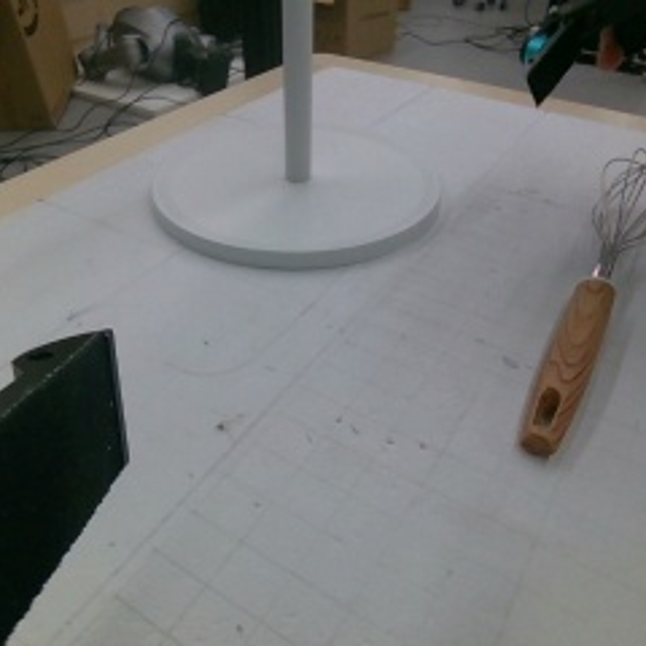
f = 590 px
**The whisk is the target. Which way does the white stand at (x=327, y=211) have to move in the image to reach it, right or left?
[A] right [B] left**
A

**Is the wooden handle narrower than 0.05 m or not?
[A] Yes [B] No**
A

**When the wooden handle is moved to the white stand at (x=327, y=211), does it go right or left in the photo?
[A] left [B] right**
A

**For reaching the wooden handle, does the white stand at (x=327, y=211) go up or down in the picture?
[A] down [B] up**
A

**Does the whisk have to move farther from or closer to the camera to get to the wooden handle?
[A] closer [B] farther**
A

